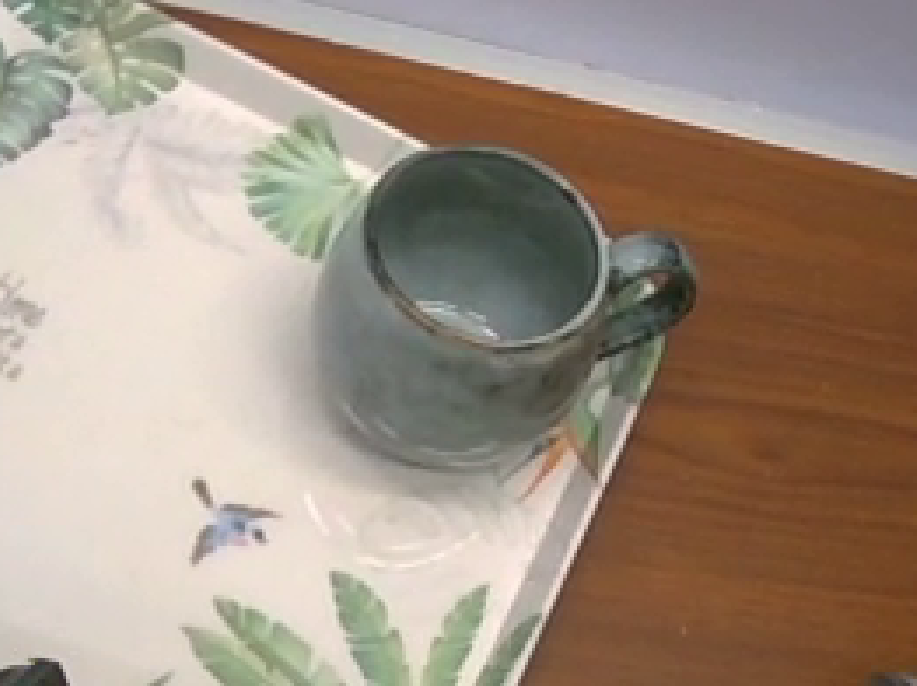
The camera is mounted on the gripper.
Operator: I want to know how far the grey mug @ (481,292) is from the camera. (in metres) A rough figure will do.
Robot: 0.47 metres
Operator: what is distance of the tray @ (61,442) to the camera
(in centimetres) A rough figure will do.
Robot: 46 centimetres
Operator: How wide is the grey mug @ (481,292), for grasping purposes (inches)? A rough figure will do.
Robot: 4 inches
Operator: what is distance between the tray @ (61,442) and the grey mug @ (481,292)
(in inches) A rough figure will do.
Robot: 6 inches
